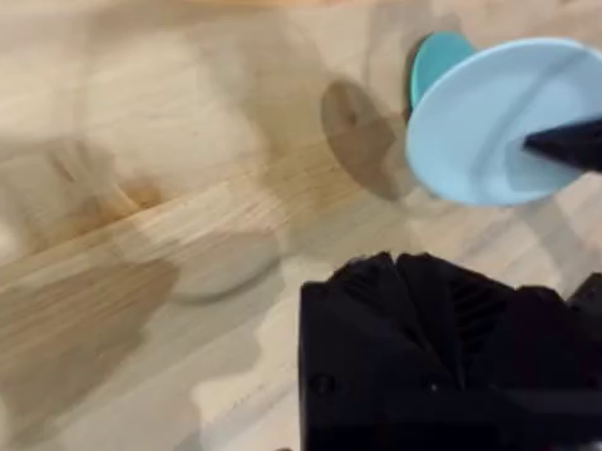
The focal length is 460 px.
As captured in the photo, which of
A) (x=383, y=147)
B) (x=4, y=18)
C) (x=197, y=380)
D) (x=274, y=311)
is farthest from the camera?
(x=383, y=147)

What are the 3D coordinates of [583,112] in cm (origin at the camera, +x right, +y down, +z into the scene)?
(15.1, -6.1, 24.9)

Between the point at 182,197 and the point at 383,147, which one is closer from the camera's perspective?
the point at 182,197

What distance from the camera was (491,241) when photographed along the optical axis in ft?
1.53

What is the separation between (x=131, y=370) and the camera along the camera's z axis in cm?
25.6

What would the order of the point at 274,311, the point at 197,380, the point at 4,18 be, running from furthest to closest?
1. the point at 274,311
2. the point at 197,380
3. the point at 4,18

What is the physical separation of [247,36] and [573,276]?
50.3 cm

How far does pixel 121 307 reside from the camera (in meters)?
0.25

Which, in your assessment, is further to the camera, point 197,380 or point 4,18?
point 197,380

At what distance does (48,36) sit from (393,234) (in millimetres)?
274

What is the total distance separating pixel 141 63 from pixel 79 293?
130 millimetres

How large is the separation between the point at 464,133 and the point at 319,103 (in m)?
0.11

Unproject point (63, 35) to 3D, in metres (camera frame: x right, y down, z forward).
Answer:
(-0.120, -0.096, 0.228)

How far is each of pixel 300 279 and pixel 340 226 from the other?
5.3cm

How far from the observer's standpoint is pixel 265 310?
0.31m

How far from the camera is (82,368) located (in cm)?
24.0

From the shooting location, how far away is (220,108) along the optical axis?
0.926 feet

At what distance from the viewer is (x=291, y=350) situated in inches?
12.65

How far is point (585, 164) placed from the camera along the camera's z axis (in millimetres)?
244

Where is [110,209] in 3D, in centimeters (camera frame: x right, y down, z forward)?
(-10.3, -0.8, 24.6)

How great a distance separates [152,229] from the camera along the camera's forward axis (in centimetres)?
26.0

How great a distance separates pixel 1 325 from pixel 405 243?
0.29 meters
